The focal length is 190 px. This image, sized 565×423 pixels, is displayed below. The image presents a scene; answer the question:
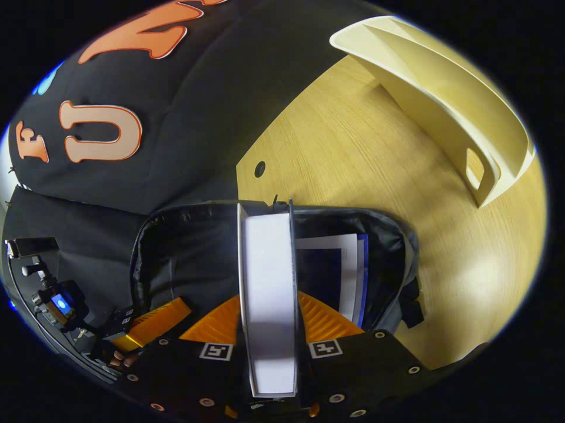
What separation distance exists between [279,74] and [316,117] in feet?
0.581

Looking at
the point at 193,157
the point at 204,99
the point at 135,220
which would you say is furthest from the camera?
the point at 135,220

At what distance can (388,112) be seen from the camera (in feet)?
0.831

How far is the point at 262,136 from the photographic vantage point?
58.6cm

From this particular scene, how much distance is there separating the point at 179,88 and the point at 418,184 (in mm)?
541

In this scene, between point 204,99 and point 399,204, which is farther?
point 204,99

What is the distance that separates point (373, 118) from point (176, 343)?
1.334 feet

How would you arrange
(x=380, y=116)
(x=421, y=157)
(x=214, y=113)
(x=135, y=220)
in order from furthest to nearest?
(x=135, y=220)
(x=214, y=113)
(x=380, y=116)
(x=421, y=157)

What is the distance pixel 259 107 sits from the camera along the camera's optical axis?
47.8 cm

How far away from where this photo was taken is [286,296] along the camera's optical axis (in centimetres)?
11.1

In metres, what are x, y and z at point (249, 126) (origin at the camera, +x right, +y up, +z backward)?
(-0.096, 0.307, -0.539)

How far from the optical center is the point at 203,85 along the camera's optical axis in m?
0.342

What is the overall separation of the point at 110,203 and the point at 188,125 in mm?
589

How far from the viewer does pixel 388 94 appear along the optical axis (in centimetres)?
24.8

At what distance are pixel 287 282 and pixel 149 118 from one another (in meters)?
0.556

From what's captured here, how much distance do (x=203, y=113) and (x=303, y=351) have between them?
57.7cm

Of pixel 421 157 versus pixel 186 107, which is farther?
pixel 186 107

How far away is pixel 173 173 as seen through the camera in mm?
619

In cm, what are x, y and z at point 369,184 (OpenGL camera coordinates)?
(14.0, 5.0, -28.1)

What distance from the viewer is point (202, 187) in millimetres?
775

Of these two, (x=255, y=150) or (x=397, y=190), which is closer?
(x=397, y=190)

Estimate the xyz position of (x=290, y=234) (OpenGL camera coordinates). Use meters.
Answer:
(0.005, -0.017, -0.125)

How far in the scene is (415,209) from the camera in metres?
0.215
